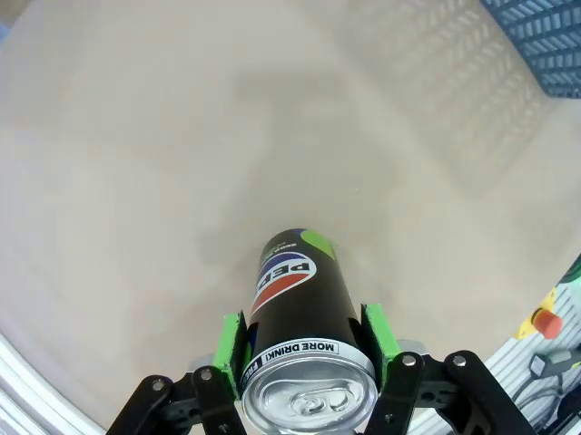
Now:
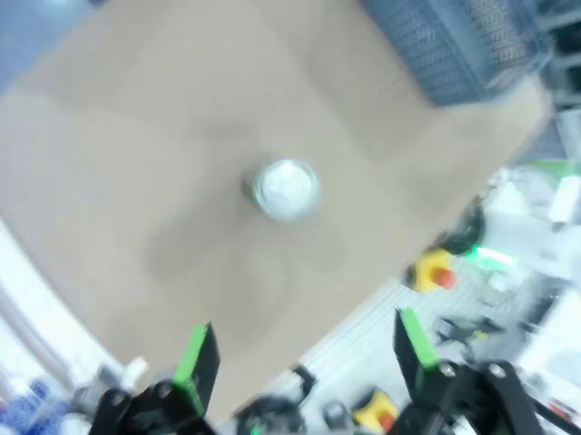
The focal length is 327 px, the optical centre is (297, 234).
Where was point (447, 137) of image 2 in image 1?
[567, 144]
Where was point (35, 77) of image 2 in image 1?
out of view
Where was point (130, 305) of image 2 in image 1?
hidden
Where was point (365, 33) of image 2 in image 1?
out of view
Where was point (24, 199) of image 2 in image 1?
out of view
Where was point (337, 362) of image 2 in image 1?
hidden
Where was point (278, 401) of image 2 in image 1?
out of view
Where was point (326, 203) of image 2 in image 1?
[396, 278]
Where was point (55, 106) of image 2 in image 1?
out of view
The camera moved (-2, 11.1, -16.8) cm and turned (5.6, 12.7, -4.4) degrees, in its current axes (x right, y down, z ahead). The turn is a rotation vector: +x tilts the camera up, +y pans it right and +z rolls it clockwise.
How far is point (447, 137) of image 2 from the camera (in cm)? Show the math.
In image 1: (567, 144)
Lens distortion: too large to triangulate
Depth by eye ~ 48.0 cm
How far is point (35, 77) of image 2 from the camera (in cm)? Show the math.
In image 1: out of view, so can't triangulate
Depth by eye ~ 30.5 cm
